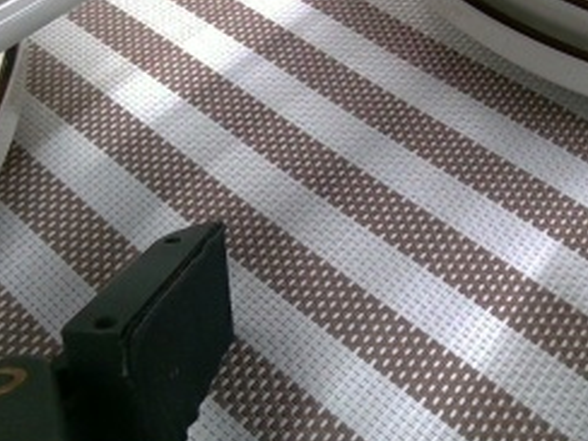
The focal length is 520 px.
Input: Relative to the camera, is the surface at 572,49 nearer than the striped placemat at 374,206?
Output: Yes.
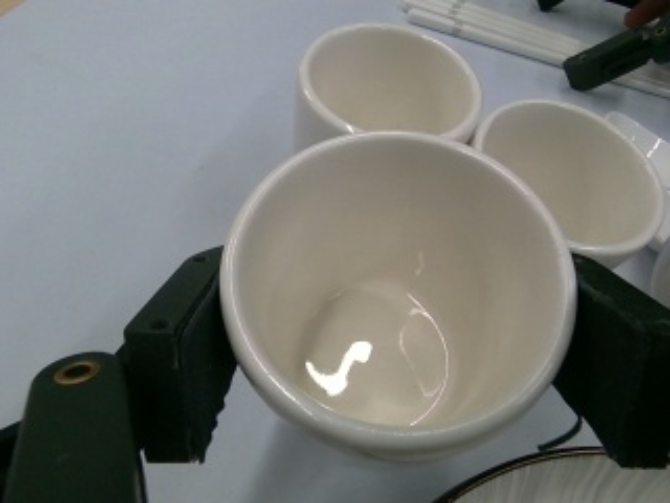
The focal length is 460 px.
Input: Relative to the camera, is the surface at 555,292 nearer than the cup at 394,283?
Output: Yes.
